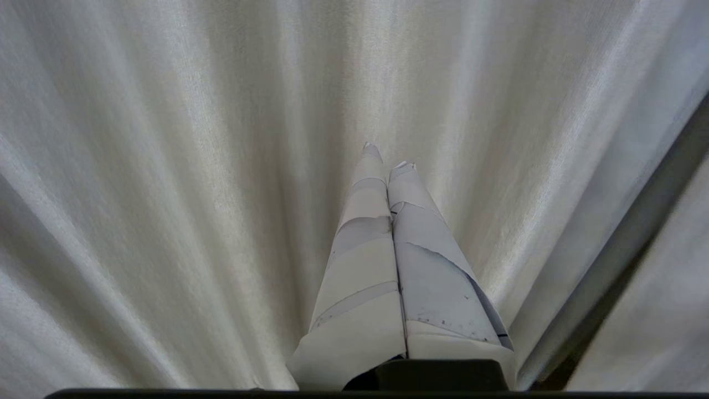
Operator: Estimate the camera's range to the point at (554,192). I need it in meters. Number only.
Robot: 0.405
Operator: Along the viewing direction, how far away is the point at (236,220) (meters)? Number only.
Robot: 0.399
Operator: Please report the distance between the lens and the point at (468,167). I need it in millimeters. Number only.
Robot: 372
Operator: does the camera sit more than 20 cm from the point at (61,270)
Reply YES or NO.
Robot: YES.
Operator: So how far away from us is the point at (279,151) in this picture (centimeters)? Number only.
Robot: 35.0
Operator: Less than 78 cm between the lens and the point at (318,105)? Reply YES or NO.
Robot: YES.
